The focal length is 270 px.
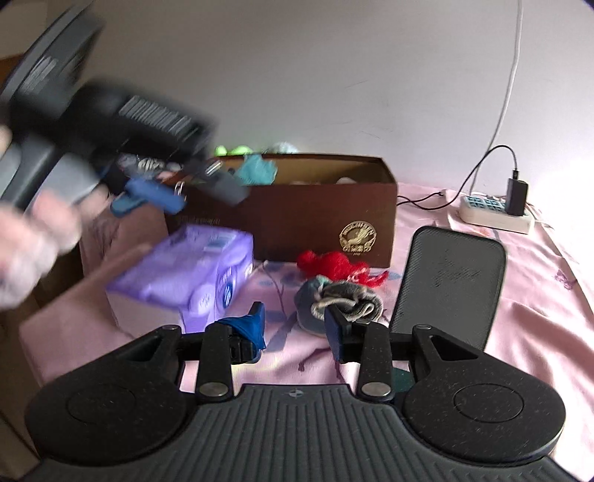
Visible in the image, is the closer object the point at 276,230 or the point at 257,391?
the point at 257,391

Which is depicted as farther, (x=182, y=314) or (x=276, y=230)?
(x=276, y=230)

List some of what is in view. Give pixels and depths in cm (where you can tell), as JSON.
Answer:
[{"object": "pink cloth", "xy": [538, 297]}, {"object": "box", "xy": [326, 221], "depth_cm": 31.6}, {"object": "pink bedsheet", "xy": [519, 297], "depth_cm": 25.7}, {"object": "grey sock", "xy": [345, 300], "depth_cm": 21.7}, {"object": "purple pack", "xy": [189, 274], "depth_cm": 22.9}, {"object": "red yarn toy", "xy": [333, 264], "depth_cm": 29.1}]

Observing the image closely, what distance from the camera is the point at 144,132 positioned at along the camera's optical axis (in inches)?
4.38

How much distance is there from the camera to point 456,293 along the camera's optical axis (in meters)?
0.15

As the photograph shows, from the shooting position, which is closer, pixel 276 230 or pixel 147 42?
pixel 276 230

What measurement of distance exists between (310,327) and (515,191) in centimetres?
45.1

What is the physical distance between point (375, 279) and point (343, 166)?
9.94 inches

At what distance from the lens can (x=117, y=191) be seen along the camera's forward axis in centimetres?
19.4

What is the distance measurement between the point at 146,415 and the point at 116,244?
21.22 inches

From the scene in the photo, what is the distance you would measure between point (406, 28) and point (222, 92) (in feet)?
1.94

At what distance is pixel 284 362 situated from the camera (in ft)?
0.70

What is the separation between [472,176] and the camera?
23.96 inches

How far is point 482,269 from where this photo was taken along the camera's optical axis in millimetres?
146

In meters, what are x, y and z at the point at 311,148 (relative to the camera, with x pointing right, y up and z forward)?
(0.039, 0.265, 0.759)

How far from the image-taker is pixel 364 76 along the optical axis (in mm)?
611

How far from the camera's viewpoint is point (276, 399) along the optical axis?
5.3 centimetres

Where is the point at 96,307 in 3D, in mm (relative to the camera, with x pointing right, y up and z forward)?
(-240, -79, 259)
